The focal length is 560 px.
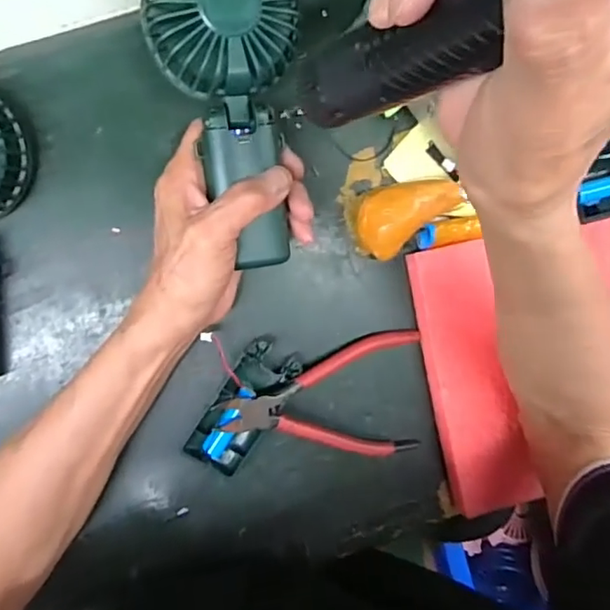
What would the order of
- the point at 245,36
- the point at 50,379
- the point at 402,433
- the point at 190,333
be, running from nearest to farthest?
1. the point at 245,36
2. the point at 190,333
3. the point at 50,379
4. the point at 402,433

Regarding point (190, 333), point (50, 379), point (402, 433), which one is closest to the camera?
point (190, 333)

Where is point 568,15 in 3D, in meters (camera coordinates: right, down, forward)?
(0.056, -0.061, 0.118)

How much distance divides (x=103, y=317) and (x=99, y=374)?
0.055 m

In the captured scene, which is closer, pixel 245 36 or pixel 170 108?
pixel 245 36

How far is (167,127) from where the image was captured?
1.193 ft

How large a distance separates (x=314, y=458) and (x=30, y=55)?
0.327m

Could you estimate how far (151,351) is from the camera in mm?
333

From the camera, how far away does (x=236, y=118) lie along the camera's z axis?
0.322 meters

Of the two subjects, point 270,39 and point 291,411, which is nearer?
point 270,39

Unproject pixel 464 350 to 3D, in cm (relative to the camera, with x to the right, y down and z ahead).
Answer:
(11.0, 3.2, 38.5)

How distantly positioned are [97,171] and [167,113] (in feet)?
0.192

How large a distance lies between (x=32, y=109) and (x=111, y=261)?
0.106 m

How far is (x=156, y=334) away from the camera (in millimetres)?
326

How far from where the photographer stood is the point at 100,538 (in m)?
0.385

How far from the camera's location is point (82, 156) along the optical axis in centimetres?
35.7

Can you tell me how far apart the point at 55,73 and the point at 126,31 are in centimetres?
5.2

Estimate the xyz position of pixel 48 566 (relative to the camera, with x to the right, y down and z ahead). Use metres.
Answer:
(-0.163, 0.166, 0.354)

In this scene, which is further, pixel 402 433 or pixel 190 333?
pixel 402 433

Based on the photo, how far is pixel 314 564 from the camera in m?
0.408

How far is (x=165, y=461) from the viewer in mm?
393

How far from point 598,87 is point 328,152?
0.243m

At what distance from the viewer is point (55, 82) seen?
349 millimetres
